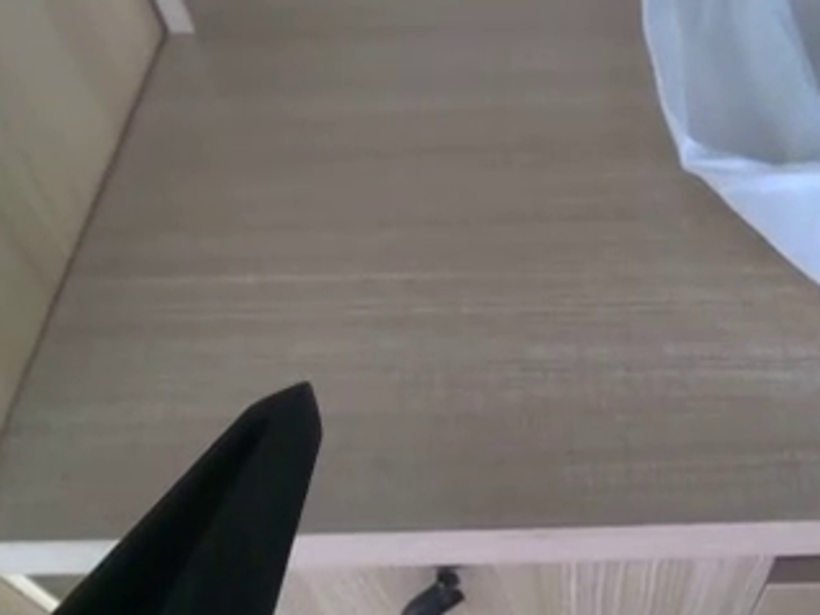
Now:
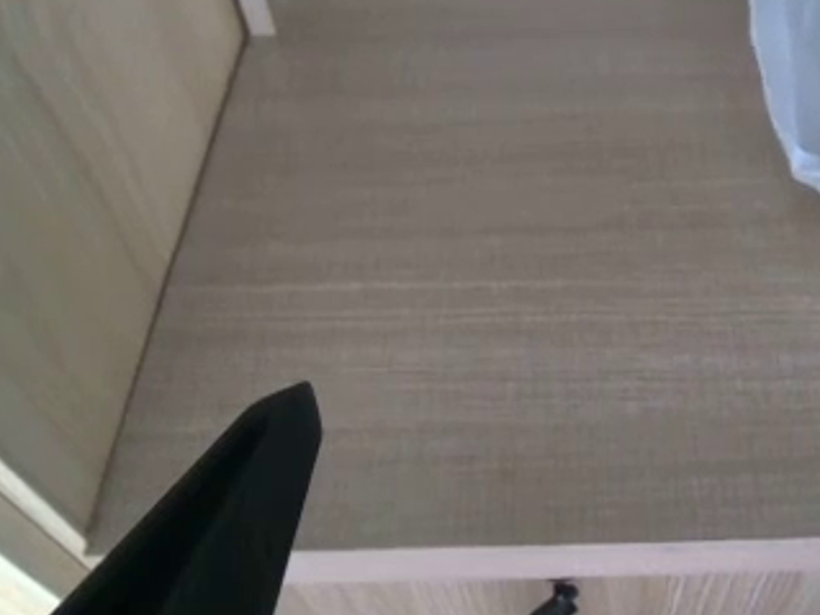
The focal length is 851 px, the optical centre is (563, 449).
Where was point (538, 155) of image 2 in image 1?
[443, 150]
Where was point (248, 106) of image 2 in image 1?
[160, 104]
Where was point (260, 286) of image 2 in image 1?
[158, 280]
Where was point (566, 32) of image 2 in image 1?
[482, 29]
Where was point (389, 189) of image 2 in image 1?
[293, 184]
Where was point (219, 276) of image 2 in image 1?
[118, 271]
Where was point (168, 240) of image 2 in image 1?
[68, 235]
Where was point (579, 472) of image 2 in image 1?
[455, 460]
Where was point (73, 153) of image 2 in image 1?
out of view
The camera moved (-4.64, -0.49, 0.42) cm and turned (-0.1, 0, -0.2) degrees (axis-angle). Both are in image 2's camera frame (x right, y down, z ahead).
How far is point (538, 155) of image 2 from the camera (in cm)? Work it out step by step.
In image 1: (443, 150)
Lens distortion: small
With the camera's turn undone = (443, 150) rotated by (0.1, 0, 0.2) degrees = (444, 148)
Shift in x = 444 − 538 = -94 px
Pixels from centre = 444 − 563 = -119 px
Depth = (focal length × move right − pixels from centre × move ahead) ÷ shift = (851 × (-4.64) − (-119) × 0.42) ÷ (-94) = (-3948.64 − (-49.98)) ÷ (-94) = -3898.66 ÷ (-94) = 41.5 cm
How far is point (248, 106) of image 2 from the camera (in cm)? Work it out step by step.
In image 1: (160, 104)
Lens distortion: small
With the camera's turn undone = (160, 104) rotated by (0.1, 0, 0.2) degrees = (161, 101)
Shift in x = 161 − 248 = -87 px
Pixels from centre = 161 − 563 = -402 px
Depth = (focal length × move right − pixels from centre × move ahead) ÷ shift = (851 × (-4.64) − (-402) × 0.42) ÷ (-87) = (-3948.64 − (-168.84)) ÷ (-87) = -3779.8 ÷ (-87) = 43.4 cm
